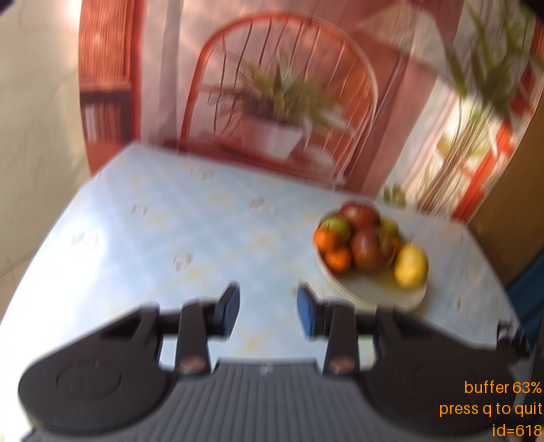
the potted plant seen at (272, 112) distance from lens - 51.6 cm
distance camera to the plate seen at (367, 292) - 32.6 cm
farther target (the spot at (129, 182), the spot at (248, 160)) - The spot at (248, 160)
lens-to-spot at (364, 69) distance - 42.4 cm
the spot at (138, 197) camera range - 36.8 cm
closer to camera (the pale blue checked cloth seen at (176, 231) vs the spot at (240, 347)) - The spot at (240, 347)
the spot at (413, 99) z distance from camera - 45.7 cm
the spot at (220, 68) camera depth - 45.1 cm
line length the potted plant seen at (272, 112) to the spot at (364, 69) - 22.7 cm
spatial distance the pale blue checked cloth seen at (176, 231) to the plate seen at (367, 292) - 27.8 cm
